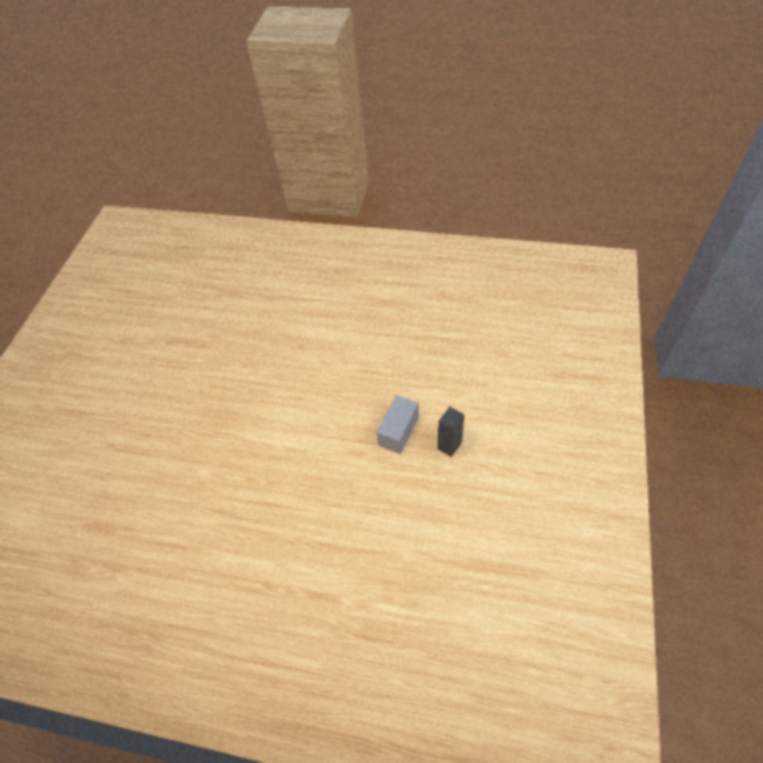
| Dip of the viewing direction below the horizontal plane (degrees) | 56° |
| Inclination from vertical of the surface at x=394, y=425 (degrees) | 90° |
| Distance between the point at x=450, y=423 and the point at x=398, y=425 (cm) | 10.2 centimeters |
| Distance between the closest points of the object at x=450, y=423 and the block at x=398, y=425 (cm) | 5.5 centimeters |
